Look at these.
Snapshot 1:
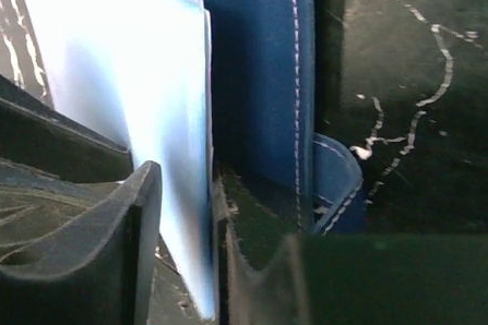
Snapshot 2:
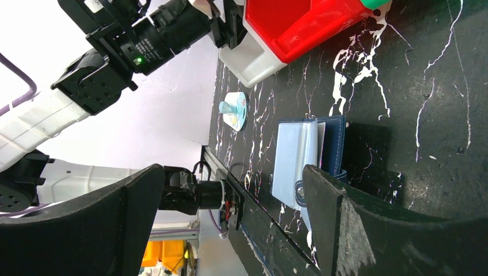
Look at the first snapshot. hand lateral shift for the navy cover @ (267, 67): 24 mm right
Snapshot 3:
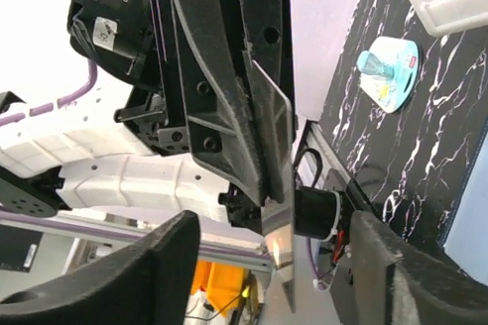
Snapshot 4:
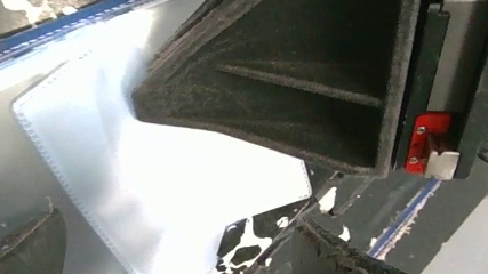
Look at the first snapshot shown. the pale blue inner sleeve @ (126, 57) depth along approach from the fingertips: 45 mm
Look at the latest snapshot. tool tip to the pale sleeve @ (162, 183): 49 mm
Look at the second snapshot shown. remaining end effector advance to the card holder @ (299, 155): 79 mm
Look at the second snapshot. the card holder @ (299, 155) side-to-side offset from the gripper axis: 69 mm right
